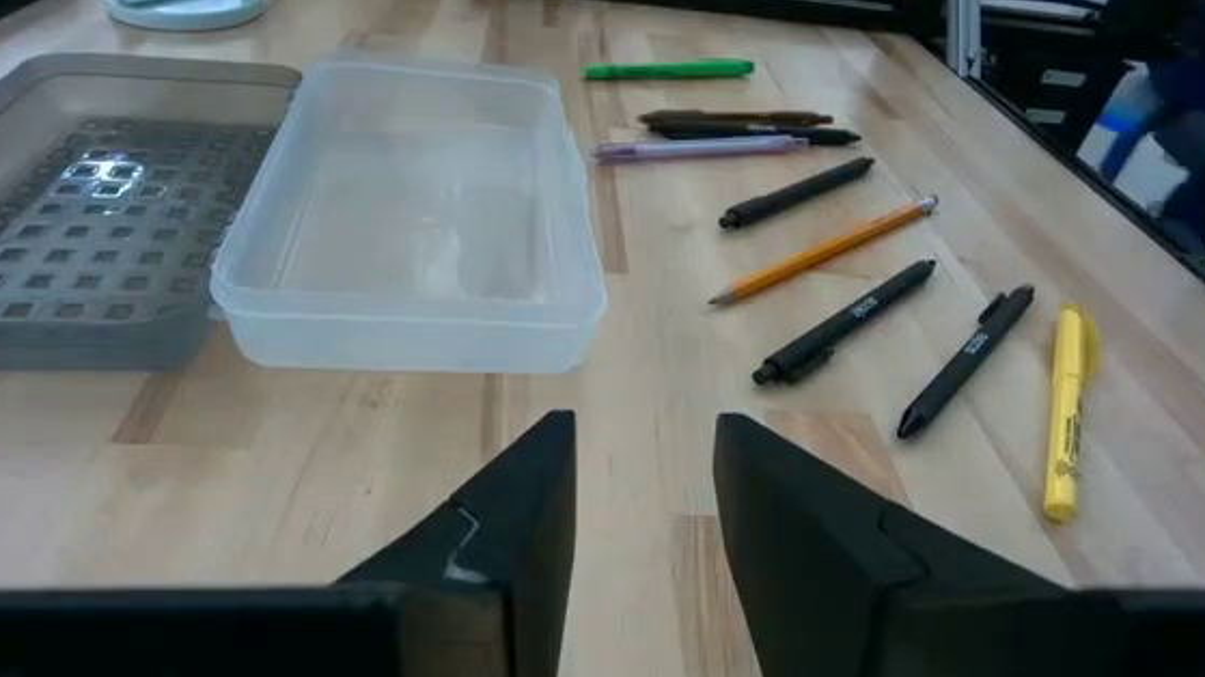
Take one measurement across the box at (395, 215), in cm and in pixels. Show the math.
Actual size ≈ 13.4 cm
Edge pixels: (239, 211), (588, 220)
Size in the image = √((588 − 239)² + (220 − 211)²) = 349 px
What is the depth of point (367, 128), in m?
0.401
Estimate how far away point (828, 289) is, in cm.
34.5
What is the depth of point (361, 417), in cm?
25.0
